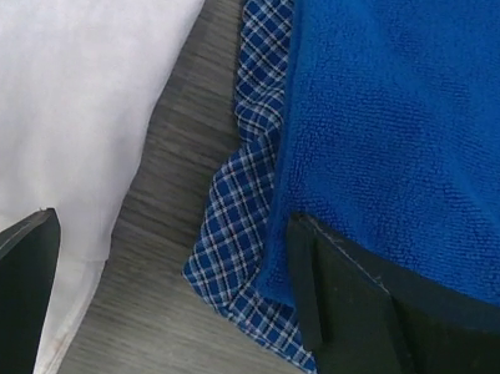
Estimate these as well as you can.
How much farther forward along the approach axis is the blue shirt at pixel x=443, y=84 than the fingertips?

3.2 centimeters.

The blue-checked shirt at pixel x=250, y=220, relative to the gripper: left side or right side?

Right.

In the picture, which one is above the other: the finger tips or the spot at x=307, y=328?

The finger tips.

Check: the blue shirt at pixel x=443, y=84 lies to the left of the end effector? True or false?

False.

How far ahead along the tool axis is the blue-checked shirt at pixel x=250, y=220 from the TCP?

0.7 centimeters.

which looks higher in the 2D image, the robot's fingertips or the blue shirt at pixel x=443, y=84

The blue shirt at pixel x=443, y=84.

